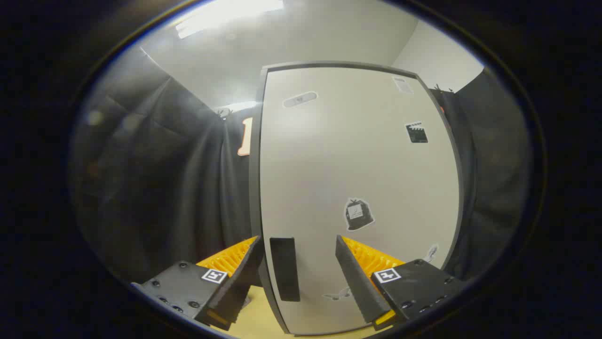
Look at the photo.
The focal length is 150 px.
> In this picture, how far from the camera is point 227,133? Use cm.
42.3 cm.
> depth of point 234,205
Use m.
0.359 m.
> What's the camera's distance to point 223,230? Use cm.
33.6 cm.
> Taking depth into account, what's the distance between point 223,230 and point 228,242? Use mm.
39 mm.
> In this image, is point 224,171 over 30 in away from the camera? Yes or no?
No.
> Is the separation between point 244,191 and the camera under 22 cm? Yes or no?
No.
